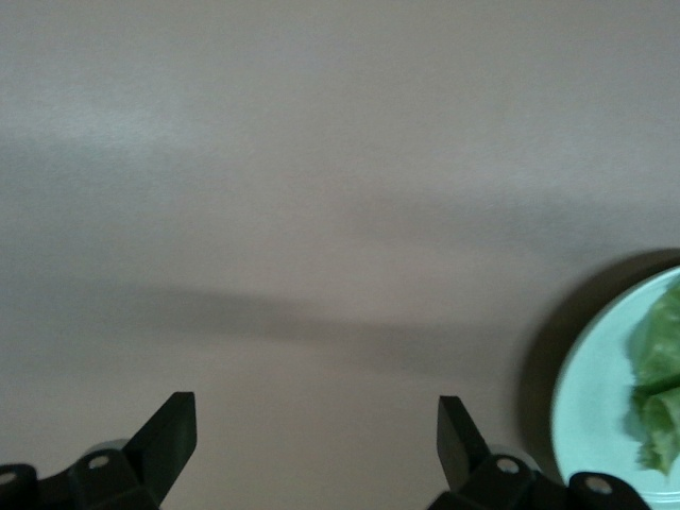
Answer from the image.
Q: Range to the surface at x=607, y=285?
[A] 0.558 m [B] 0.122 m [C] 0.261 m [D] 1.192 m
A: C
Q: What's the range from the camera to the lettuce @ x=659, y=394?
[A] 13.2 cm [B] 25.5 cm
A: B
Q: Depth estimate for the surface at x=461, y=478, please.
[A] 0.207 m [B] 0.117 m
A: B
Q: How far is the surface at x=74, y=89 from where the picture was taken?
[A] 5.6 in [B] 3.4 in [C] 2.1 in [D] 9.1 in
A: D
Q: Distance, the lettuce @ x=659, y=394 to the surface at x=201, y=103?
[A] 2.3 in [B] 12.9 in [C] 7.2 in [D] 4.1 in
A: B
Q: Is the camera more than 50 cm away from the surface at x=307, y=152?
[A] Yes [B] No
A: B
